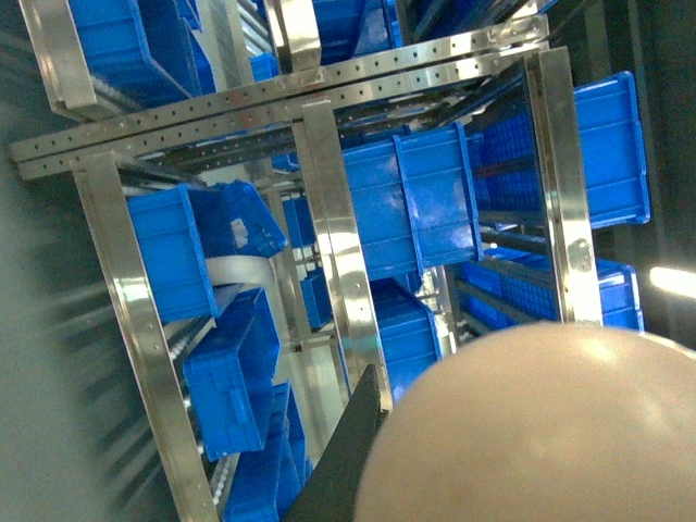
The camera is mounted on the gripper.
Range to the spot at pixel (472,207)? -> 43.3 in.
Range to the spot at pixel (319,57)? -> 41.7 in.
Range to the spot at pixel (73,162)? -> 41.6 in.
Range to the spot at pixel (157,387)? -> 45.1 in.
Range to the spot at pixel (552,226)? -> 40.0 in.
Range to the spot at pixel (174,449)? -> 46.4 in.
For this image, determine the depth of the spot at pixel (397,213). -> 43.5 in.
